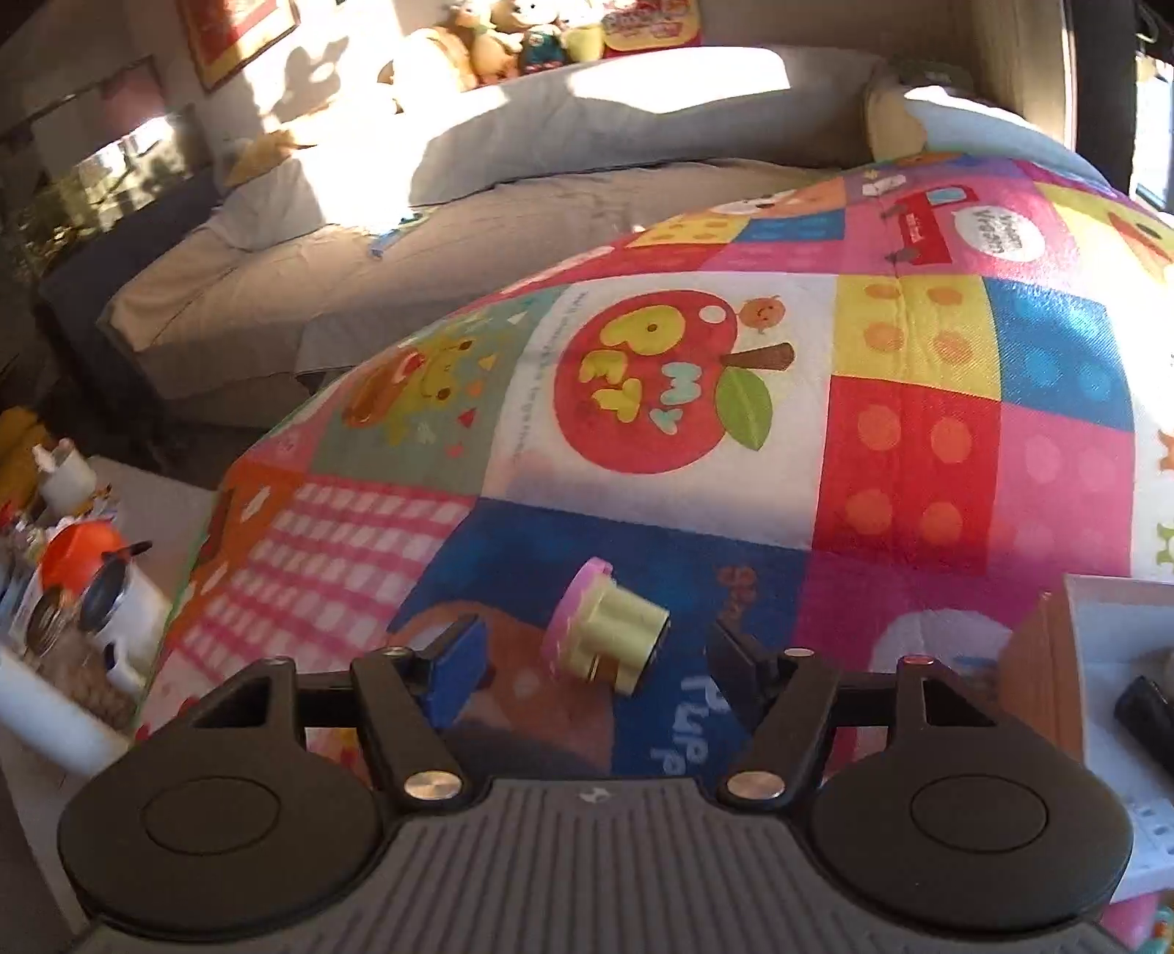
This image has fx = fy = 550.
* **distant one of the patchwork play mat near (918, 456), the pink-and-yellow jar:** patchwork play mat
* **width of the pink-and-yellow jar in scene (metres):** 0.043
* **the cardboard box range from camera (metres):** 0.141
